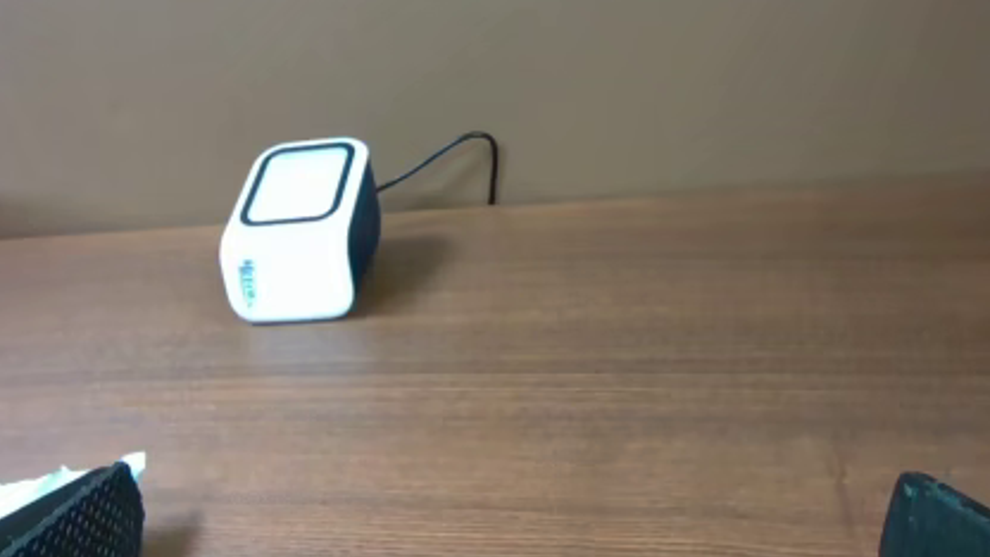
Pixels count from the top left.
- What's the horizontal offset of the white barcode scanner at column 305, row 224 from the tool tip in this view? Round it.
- 0.14 meters to the left
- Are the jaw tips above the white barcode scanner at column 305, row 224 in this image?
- no
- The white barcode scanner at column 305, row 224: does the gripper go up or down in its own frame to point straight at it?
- down
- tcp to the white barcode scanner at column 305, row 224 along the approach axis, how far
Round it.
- 0.39 meters
